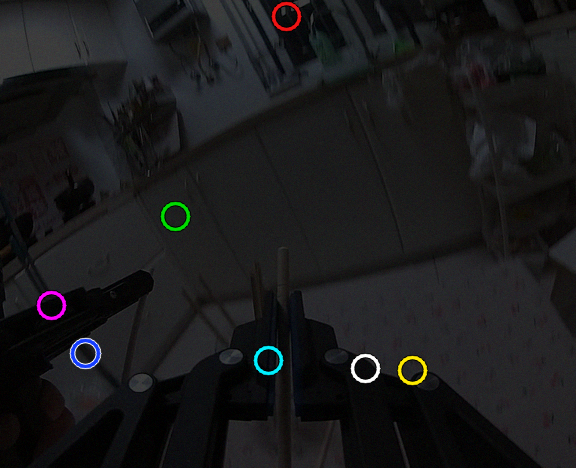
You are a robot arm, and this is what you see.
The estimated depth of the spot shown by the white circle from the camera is 7.4 centimeters.
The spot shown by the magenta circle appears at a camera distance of 11.3 centimeters.
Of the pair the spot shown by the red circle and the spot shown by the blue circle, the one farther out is the spot shown by the red circle.
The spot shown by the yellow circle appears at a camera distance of 28.1 centimeters.
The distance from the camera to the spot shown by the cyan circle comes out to 8.1 centimeters.
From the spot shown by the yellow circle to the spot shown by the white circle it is 26.6 centimeters.
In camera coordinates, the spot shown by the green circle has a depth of 134.1 centimeters.
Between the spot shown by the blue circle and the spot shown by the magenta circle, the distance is 83.9 centimeters.
